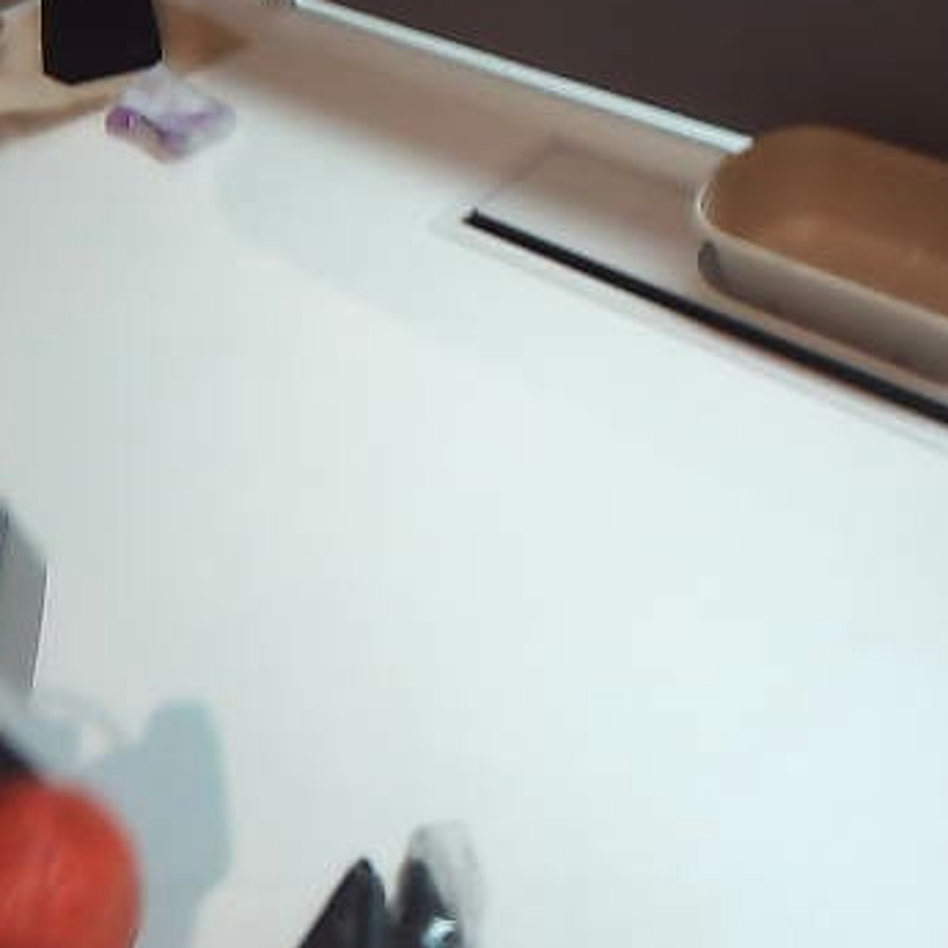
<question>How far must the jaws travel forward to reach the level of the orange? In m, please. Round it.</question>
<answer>0.17</answer>
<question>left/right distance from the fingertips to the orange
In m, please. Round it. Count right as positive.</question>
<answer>-0.14</answer>
